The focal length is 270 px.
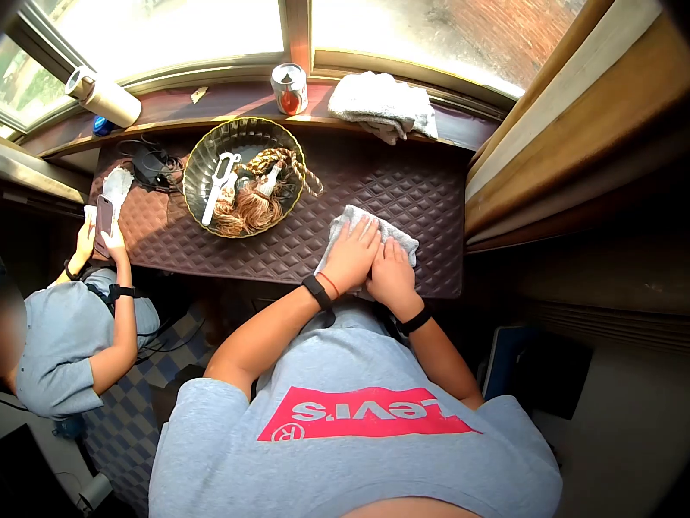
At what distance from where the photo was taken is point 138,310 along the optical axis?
21.87 inches

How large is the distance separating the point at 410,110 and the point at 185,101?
0.520 meters

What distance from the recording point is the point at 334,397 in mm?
287

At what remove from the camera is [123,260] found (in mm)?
483

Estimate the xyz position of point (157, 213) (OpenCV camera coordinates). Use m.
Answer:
(-0.475, -0.115, 0.540)

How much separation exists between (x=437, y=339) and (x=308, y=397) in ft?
0.825

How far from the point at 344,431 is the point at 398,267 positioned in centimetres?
33.5

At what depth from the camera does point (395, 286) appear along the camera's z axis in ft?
1.533

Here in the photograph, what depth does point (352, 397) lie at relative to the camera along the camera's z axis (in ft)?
0.952

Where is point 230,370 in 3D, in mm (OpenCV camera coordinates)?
(-168, 165, 339)

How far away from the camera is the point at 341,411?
256mm

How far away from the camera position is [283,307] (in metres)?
0.417

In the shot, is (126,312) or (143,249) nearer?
(126,312)

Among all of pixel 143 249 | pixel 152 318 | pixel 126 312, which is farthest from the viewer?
pixel 152 318

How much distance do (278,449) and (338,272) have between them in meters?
0.319

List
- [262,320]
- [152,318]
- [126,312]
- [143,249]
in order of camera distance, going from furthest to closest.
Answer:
1. [152,318]
2. [143,249]
3. [126,312]
4. [262,320]

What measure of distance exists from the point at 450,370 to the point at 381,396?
0.180 metres

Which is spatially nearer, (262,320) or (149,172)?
(262,320)

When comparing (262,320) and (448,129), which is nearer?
(262,320)

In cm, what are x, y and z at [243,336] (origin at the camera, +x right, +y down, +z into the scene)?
(-15.5, 11.9, 37.4)

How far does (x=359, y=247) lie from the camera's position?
503 mm

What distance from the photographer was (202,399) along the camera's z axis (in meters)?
0.242

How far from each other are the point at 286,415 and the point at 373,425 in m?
0.093
